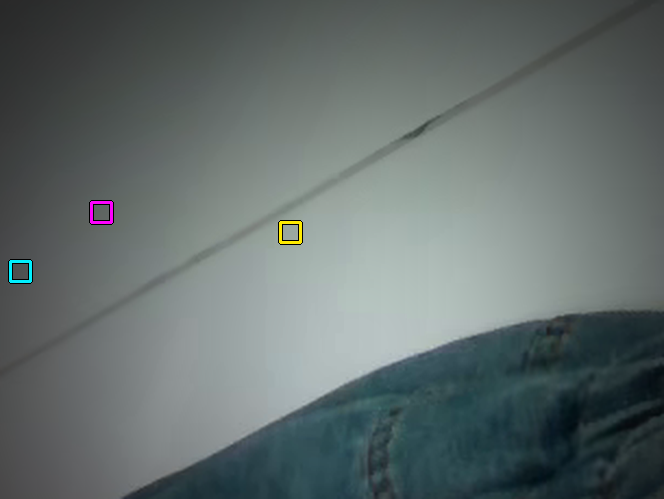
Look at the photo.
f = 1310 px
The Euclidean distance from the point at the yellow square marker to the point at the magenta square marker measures 15.9 cm.
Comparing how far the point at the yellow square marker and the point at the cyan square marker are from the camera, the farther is the point at the cyan square marker.
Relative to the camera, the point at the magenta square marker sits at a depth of 59.3 cm.
